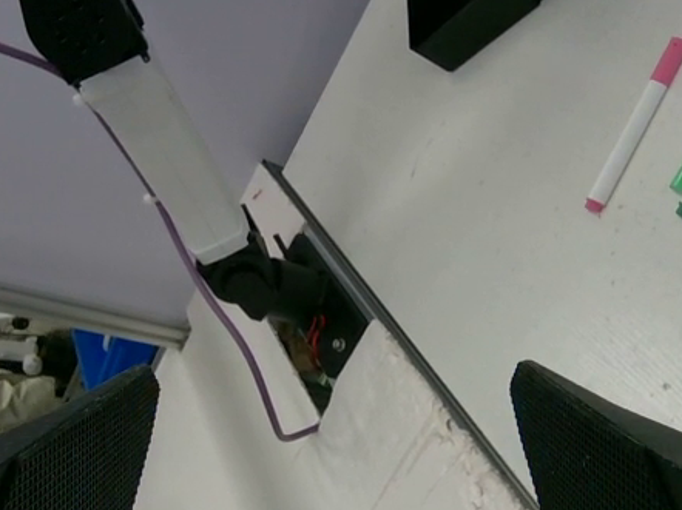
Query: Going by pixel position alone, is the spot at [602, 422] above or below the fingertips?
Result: below
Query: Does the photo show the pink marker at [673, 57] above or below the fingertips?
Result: above
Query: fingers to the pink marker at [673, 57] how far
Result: roughly 0.363 m
